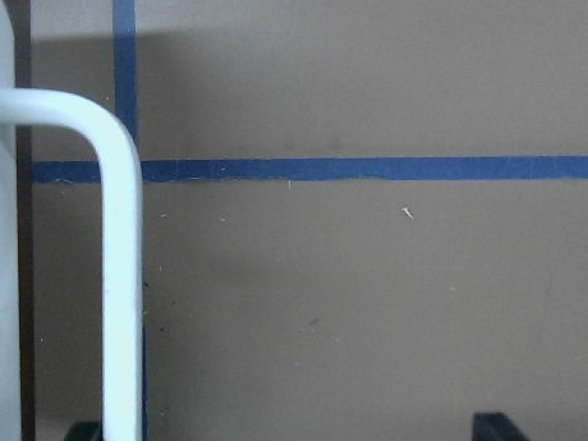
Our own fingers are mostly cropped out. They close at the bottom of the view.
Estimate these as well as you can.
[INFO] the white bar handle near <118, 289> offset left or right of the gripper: left by 0.041 m
